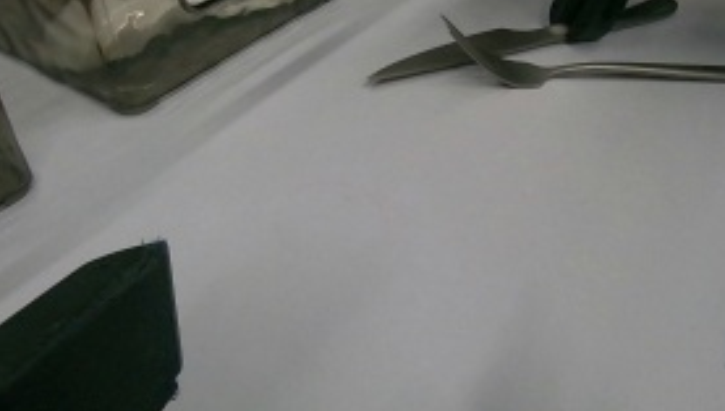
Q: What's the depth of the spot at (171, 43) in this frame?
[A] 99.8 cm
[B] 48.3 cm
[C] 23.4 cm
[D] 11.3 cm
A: C
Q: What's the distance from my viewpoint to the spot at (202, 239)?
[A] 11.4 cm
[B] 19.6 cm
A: B
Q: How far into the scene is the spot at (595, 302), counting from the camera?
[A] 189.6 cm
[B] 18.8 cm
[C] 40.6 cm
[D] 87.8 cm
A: B
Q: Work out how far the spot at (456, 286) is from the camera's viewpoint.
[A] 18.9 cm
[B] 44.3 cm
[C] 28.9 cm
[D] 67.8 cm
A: A
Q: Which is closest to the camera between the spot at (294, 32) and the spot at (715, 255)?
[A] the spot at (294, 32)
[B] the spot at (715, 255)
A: B
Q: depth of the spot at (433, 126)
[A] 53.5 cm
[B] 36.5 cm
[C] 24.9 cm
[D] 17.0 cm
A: C
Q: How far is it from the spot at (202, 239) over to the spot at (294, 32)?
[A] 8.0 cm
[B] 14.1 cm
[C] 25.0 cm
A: B
